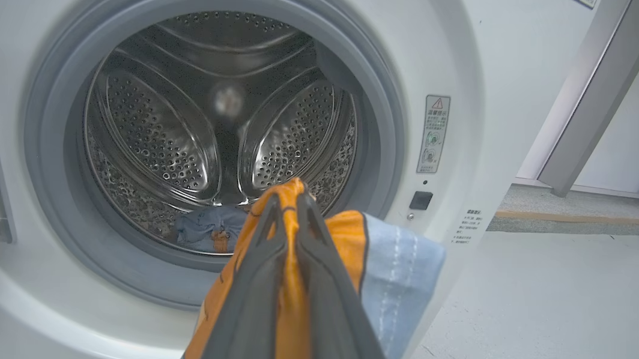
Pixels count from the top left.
how much behind the spot at pixel x=435, y=88 is the spot at pixel x=595, y=145
Reply in plain English. Answer: Something like 51.9 in.
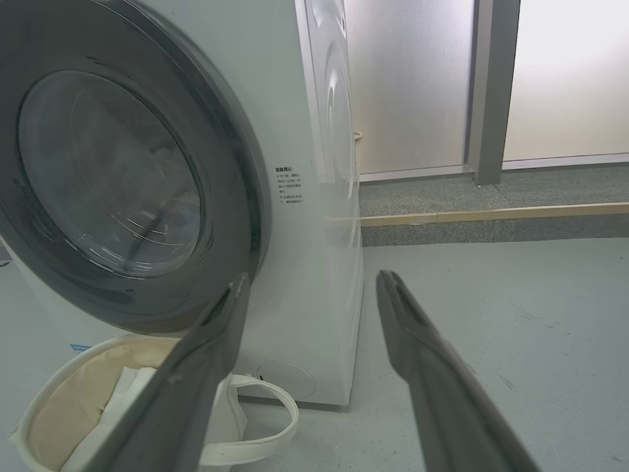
how much behind the spot at pixel x=4, y=122 is the spot at pixel x=622, y=151
Reply in plain English. Answer: Something like 27.9 in.
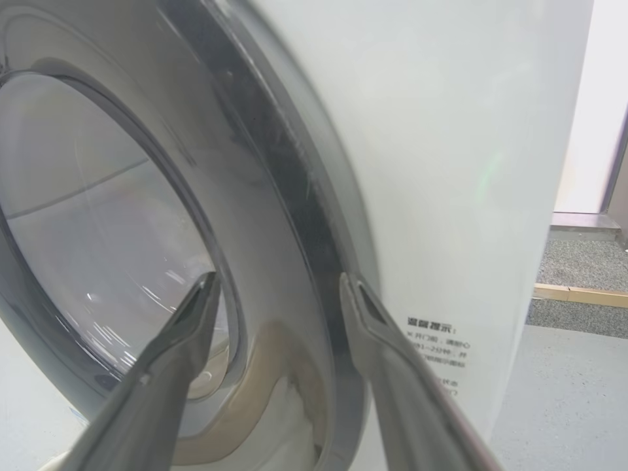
how much behind the spot at pixel x=373, y=152 is the spot at pixel x=447, y=356
Reply in plain English. Answer: Something like 1.0 in.
